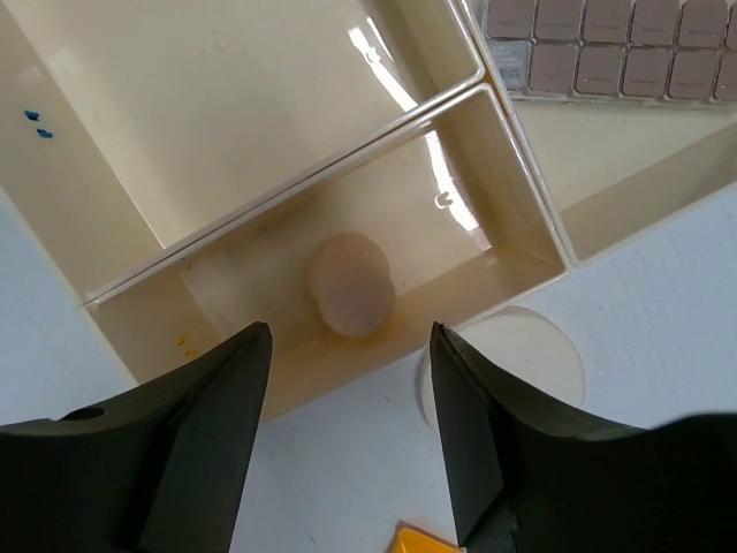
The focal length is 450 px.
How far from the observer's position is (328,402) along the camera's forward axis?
0.253 m

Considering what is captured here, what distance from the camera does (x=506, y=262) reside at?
0.656ft

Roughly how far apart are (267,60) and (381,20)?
5.5cm

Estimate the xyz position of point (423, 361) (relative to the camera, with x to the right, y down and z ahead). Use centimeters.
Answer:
(2.9, 4.2, 24.5)

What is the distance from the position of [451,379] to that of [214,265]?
16.0 centimetres

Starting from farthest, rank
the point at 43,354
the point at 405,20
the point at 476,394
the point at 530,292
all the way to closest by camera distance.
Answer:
the point at 43,354
the point at 405,20
the point at 530,292
the point at 476,394

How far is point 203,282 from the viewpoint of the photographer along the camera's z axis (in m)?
0.235

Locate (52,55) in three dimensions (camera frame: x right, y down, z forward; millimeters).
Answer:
(-148, -107, 209)

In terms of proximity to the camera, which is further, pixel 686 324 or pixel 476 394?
pixel 686 324

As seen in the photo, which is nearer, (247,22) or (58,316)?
(247,22)

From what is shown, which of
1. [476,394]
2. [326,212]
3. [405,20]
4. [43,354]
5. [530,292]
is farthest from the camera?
[43,354]

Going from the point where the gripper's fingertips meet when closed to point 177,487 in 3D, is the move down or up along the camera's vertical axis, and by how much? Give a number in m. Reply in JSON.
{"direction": "down", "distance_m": 0.019}

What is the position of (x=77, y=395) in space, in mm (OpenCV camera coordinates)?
(-164, 63, 252)

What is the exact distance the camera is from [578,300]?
23.9cm

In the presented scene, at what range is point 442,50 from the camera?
170mm

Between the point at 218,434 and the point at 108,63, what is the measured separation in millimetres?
197

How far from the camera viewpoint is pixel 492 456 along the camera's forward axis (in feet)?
0.251

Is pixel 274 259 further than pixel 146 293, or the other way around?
pixel 274 259

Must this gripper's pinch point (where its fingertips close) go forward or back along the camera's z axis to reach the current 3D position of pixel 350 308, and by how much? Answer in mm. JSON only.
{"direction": "forward", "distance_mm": 38}

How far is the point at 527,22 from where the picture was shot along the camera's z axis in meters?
0.194

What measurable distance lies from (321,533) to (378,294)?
6.90 inches

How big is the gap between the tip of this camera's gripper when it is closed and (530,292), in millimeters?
67

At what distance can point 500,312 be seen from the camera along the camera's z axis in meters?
0.232

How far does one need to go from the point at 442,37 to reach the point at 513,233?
0.282 ft

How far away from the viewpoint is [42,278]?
236 millimetres

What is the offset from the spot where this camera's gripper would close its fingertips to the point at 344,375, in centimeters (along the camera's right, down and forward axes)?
(-0.3, 2.0, 3.1)

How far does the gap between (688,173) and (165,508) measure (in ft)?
0.720
